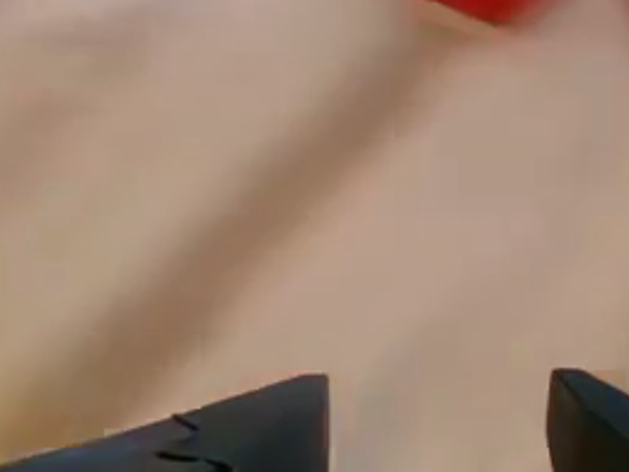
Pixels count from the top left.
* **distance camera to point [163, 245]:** 24.0 centimetres.
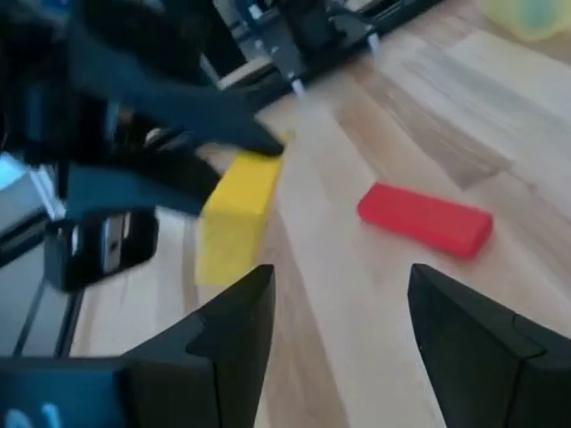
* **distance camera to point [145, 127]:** 19.5 centimetres.
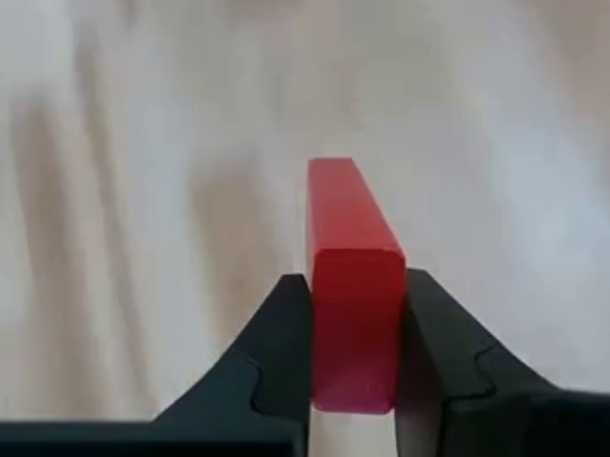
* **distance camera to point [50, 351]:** 28.3 centimetres.
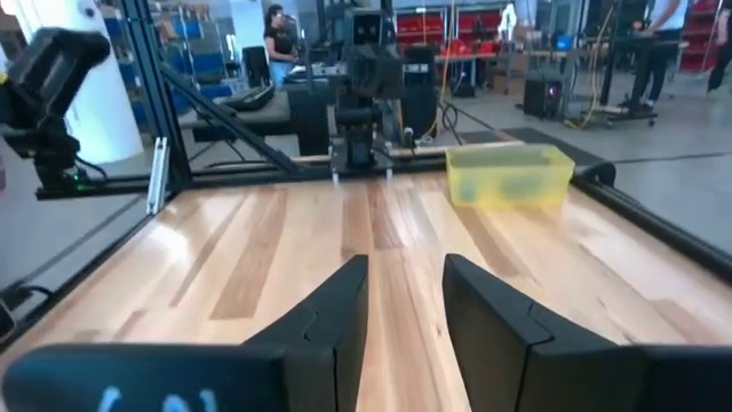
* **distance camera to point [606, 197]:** 57.9 centimetres.
